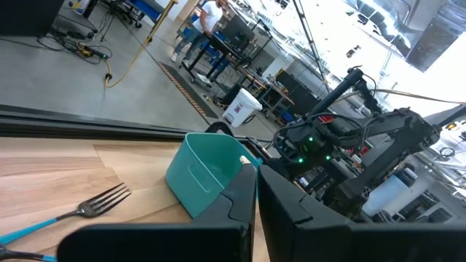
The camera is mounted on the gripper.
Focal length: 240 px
How far do the fingertips need to slide left or right to match up with the handle at (17, 235)?
A: right 0.19 meters
B: left 0.19 meters
B
Is the teal-handled fork less than 0.5 meters from where the fingers end?
A: Yes
B: No
A
Is the handle at (17, 235) higher or lower than the gripper's aim point in the wrist camera, and by what distance?
A: up 0.09 meters
B: down 0.09 meters
B
How far must the jaws travel forward to reach the level of the handle at (17, 235)?
A: 0.05 meters
B: 0.03 meters
C: 0.09 meters
D: 0.16 meters
A
